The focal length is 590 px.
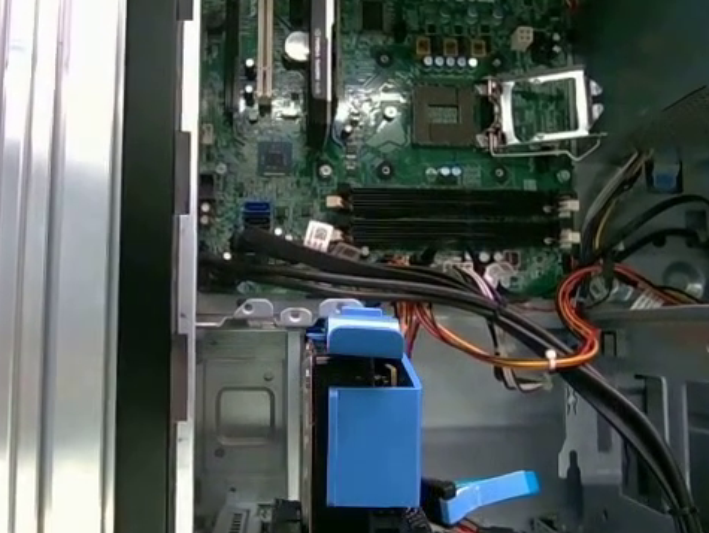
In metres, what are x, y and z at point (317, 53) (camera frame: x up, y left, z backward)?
(0.113, 0.020, -0.316)

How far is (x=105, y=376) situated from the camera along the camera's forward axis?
0.367m

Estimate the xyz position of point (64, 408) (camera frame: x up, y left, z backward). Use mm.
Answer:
(-91, 185, -362)

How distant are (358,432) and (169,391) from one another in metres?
0.109

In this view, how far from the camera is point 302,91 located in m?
0.383

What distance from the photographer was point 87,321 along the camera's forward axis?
1.213 feet

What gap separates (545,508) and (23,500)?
33.7cm

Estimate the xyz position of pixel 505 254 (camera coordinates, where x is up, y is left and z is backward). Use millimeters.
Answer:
(7, -95, -382)

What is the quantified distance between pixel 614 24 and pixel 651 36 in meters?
0.042

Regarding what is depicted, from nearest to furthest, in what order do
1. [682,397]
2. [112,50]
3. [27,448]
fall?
[682,397]
[27,448]
[112,50]

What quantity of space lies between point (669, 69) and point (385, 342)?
0.894 ft

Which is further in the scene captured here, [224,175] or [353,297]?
[224,175]

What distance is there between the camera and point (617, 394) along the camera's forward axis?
0.947 feet

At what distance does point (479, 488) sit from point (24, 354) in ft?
0.993

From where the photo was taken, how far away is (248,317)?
0.747 feet

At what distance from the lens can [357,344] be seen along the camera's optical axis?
0.416ft

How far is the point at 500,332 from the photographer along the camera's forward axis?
33.0 cm

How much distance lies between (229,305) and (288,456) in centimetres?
10.3

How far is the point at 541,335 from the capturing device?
31.2cm

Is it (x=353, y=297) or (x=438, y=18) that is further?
(x=438, y=18)

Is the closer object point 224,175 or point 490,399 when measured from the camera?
point 224,175

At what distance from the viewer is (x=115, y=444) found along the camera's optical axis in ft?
0.655

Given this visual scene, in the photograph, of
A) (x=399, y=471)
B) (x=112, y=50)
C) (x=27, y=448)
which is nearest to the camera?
(x=399, y=471)
